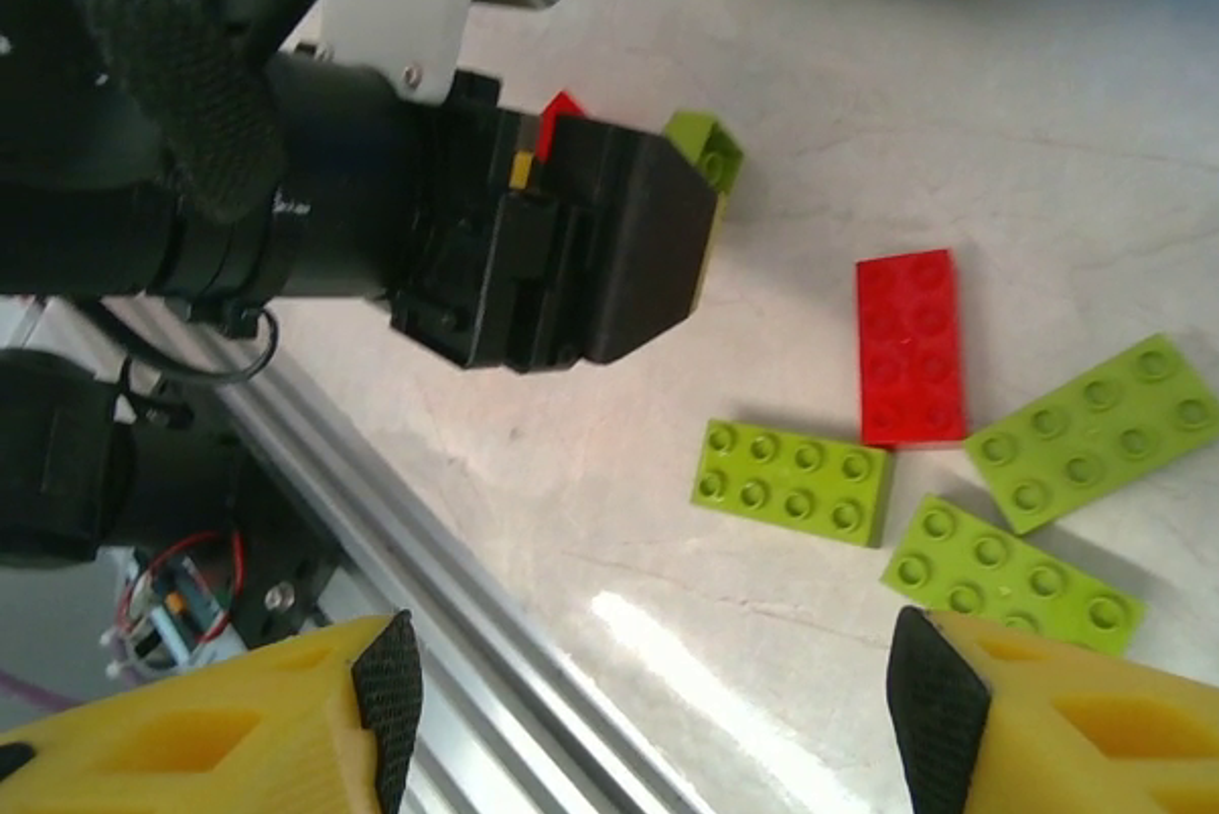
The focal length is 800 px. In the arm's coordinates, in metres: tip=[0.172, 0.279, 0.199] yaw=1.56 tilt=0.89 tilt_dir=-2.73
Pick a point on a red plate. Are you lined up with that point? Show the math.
Red plate: pixel (909, 348)
Spot straight below the gripper: (924, 634)
Gap right in the image ≈ 0.009 m
Gap up in the image ≈ 0.088 m
Image right, in the arm's axes = (cos(yaw), sin(yaw)) = (cos(1.56), sin(1.56)) = (0.011, 1.000)
Image up, in the arm's axes = (-sin(yaw), cos(yaw)) = (-1.000, 0.011)
Move = gap right × image right + gap up × image up = 0.009 × (0.011, 1.000) + 0.088 × (-1.000, 0.011) = (-0.088, 0.010) m
Goal = tip + move = (0.172, 0.279) + (-0.088, 0.010) = (0.084, 0.289) m
Distance to move = √((-0.088)² + 0.010²) = 0.089 m
Lined up (within 0.02 m)? 0.089 ≥ 0.02, so no
